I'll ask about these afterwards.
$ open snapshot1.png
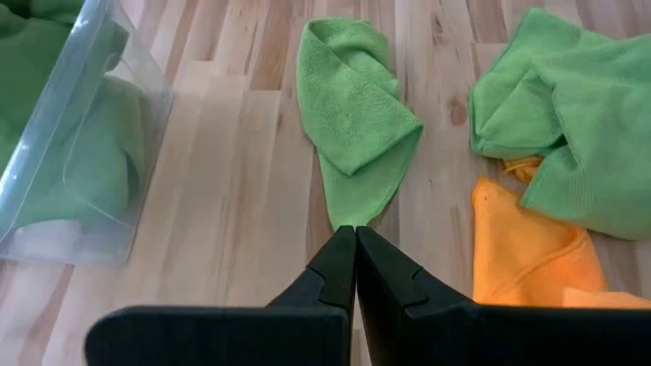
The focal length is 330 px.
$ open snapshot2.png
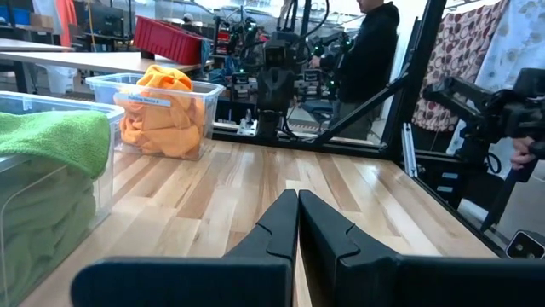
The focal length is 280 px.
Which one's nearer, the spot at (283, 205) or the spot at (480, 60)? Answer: spot at (283, 205)
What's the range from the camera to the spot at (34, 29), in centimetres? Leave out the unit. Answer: 388.0
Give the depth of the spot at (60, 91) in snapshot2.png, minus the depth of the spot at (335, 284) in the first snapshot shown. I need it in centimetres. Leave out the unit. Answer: 363.5
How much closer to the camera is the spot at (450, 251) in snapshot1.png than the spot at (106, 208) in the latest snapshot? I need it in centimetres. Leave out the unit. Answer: 8.5
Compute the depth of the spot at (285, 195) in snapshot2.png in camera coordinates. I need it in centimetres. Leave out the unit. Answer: 9.5
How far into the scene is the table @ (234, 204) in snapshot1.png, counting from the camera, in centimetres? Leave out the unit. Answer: 33.2
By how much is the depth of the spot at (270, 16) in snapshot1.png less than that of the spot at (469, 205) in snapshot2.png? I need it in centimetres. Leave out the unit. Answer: 216.7
